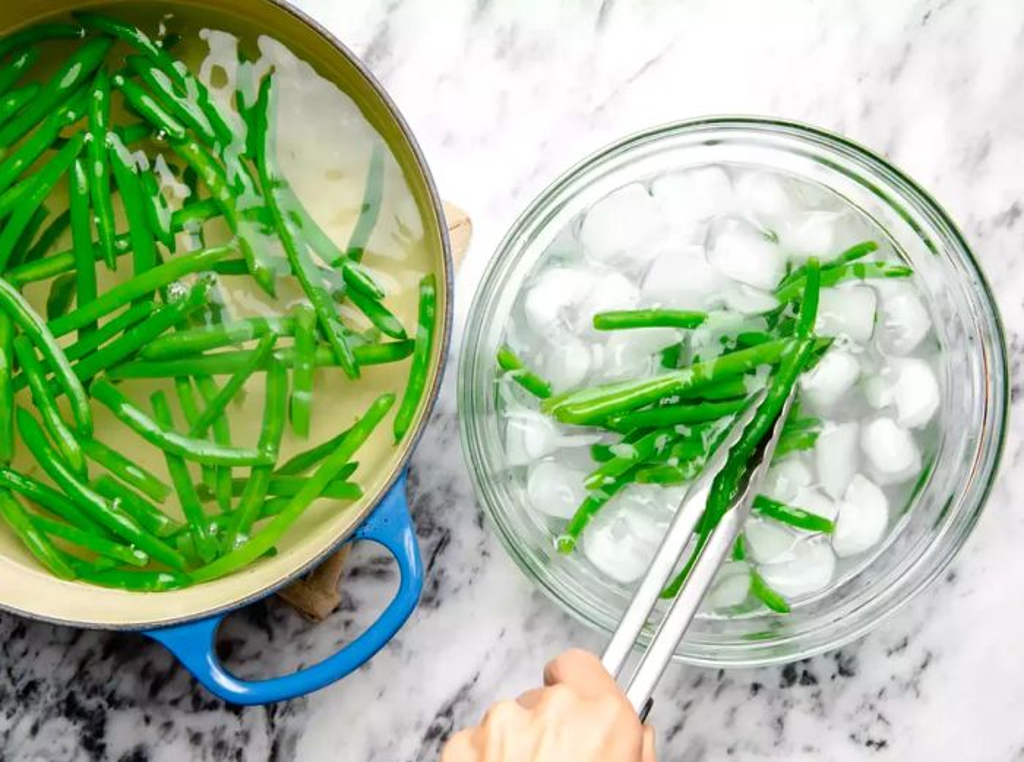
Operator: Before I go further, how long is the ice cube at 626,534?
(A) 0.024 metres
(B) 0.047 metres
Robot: (B) 0.047 metres
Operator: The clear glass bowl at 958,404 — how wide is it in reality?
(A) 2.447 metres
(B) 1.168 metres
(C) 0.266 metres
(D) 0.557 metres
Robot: (C) 0.266 metres
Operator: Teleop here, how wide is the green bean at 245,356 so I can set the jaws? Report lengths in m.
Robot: 0.008 metres
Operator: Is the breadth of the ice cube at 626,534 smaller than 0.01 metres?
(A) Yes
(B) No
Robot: (B) No
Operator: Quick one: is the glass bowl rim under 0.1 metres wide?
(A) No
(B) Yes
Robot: (A) No
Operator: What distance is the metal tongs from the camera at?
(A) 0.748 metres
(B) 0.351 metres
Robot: (A) 0.748 metres
